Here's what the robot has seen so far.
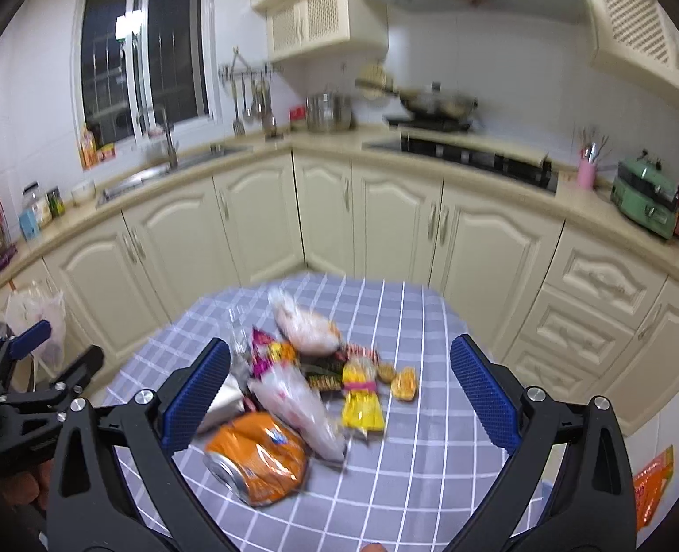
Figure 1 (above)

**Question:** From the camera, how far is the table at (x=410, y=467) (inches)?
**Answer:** 8.6

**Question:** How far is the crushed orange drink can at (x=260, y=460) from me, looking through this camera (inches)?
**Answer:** 7.9

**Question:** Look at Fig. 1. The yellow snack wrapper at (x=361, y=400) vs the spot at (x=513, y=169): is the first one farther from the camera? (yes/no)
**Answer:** No

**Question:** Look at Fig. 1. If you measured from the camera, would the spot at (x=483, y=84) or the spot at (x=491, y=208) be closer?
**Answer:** spot at (x=491, y=208)

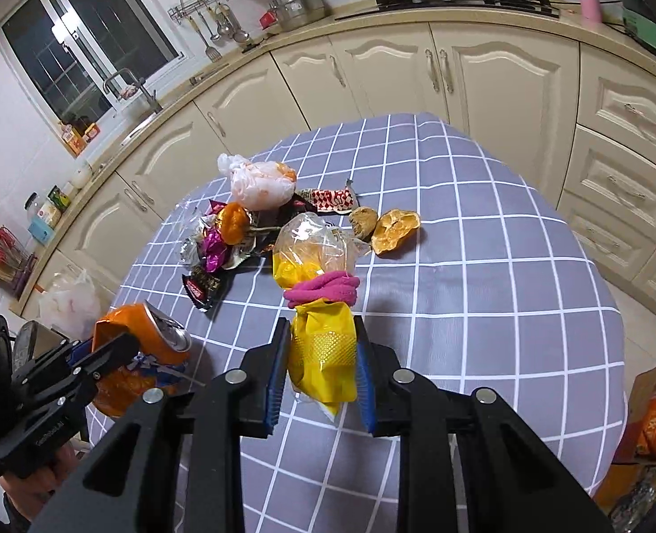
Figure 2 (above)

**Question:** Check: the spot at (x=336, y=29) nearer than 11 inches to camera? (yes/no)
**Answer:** No

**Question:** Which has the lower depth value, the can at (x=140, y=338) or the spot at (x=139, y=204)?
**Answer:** can at (x=140, y=338)

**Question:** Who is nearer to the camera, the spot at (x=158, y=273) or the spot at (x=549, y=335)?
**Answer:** spot at (x=549, y=335)

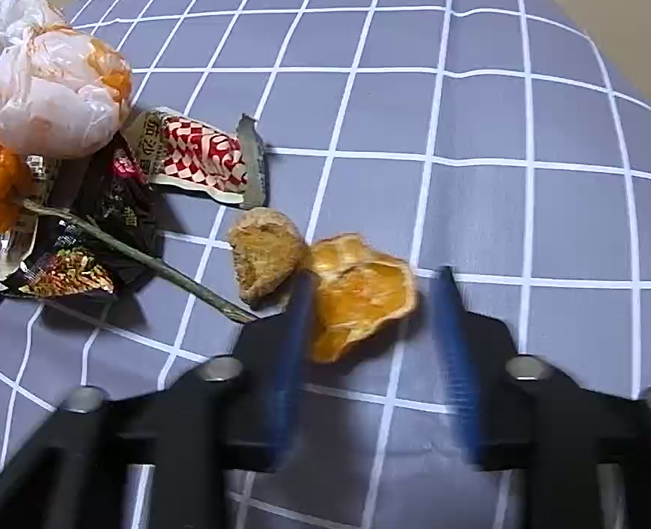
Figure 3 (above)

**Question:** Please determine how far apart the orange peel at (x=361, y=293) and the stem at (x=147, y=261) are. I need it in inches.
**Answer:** 2.9

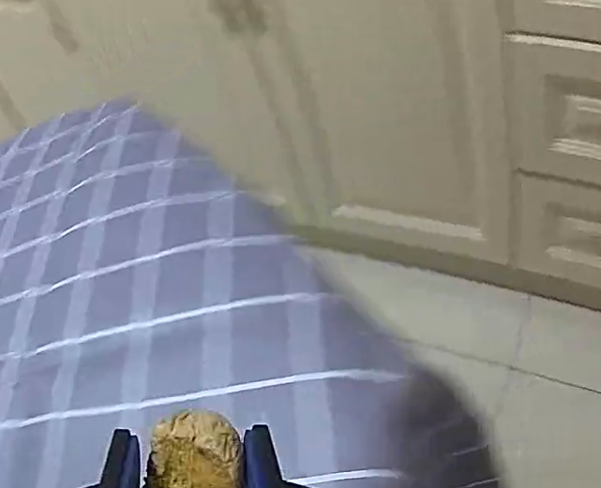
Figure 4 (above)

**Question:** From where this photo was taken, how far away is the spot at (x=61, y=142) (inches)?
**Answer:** 14.6

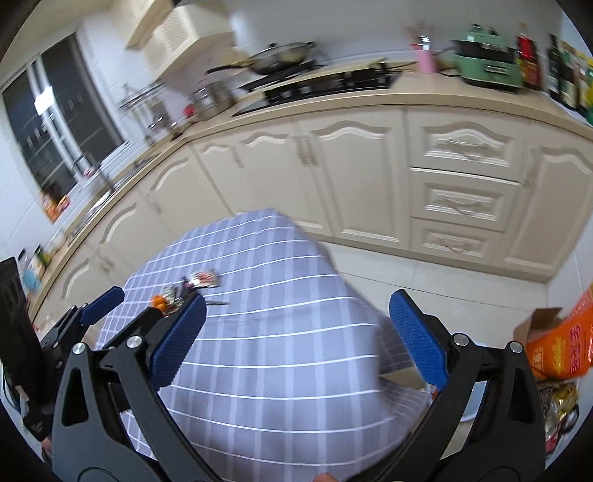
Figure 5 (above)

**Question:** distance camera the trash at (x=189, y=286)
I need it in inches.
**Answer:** 13.8

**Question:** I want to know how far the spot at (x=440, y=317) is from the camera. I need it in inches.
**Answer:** 31.1

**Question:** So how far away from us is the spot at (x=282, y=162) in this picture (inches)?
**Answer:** 39.3

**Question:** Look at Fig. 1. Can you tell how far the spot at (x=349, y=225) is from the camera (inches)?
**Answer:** 48.3

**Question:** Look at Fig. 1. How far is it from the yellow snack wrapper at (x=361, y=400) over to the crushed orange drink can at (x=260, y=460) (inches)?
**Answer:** 4.7

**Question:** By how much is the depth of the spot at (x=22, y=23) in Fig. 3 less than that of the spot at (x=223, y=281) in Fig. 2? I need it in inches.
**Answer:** 4.0

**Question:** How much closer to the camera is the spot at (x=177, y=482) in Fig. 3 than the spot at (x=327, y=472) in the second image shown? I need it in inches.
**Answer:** 2.8

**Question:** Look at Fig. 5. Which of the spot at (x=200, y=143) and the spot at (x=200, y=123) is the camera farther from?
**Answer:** spot at (x=200, y=123)

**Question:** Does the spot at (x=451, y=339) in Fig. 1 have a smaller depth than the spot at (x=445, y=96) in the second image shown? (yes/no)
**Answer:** Yes

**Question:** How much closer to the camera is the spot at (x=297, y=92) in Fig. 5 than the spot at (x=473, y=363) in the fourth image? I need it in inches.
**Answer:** 6.7

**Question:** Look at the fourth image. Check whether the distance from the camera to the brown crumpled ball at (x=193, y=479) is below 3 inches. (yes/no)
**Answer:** No

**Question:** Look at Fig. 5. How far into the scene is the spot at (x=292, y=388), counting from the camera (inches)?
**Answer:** 7.7

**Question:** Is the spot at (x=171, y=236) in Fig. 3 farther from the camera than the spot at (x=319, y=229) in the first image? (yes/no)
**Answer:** No

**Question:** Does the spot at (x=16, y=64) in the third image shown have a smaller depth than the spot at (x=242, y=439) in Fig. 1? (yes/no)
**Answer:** Yes

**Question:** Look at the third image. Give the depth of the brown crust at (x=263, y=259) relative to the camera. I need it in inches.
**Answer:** 5.1

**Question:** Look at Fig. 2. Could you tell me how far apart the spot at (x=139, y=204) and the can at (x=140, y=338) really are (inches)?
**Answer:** 42.7

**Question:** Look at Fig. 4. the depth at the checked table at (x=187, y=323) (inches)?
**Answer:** 8.9

